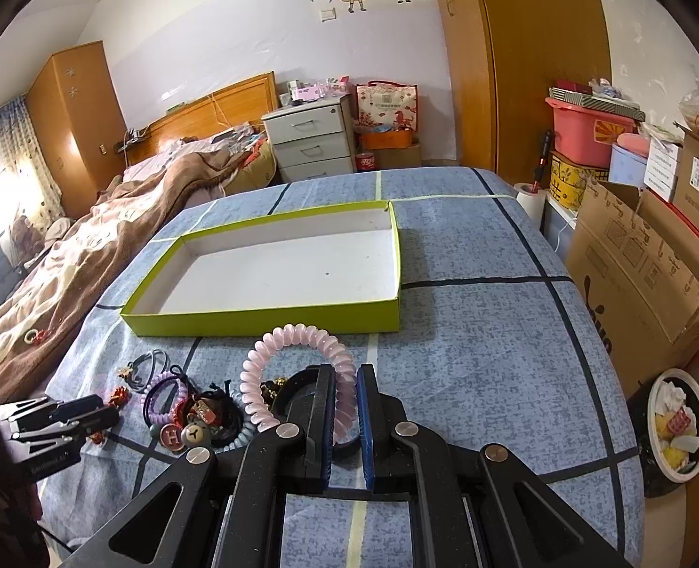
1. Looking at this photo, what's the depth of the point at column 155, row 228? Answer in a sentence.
Along the camera's viewing axis, the point at column 155, row 228 is 68.6 cm out.
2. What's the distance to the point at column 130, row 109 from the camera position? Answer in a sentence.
The distance between the camera and the point at column 130, row 109 comes out to 154.7 cm.
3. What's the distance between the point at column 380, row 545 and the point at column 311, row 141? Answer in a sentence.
Measured point to point, the point at column 380, row 545 and the point at column 311, row 141 are 146.5 cm apart.
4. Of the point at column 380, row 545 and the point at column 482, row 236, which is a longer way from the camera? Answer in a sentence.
Between the point at column 380, row 545 and the point at column 482, row 236, the object deeper in the scene is the point at column 482, row 236.
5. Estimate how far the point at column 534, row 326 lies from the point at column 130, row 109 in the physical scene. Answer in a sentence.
Between the point at column 130, row 109 and the point at column 534, row 326, the distance is 280.7 cm.
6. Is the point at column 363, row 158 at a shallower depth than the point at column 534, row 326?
Nope.
